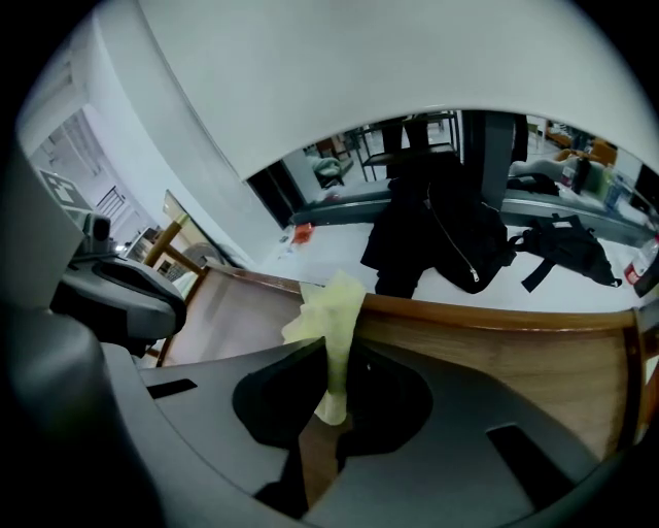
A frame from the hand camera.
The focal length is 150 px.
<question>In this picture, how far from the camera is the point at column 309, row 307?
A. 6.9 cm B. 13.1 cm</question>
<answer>B</answer>
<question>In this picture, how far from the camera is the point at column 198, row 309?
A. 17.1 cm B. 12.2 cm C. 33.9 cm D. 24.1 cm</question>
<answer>D</answer>
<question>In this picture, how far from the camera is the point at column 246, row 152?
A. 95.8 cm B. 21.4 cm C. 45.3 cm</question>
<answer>C</answer>
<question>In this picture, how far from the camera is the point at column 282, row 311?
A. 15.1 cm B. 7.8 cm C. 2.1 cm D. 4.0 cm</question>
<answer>A</answer>
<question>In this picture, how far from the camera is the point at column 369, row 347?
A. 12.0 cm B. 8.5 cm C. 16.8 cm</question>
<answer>B</answer>
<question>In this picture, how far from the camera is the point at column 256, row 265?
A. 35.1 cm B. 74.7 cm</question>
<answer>B</answer>
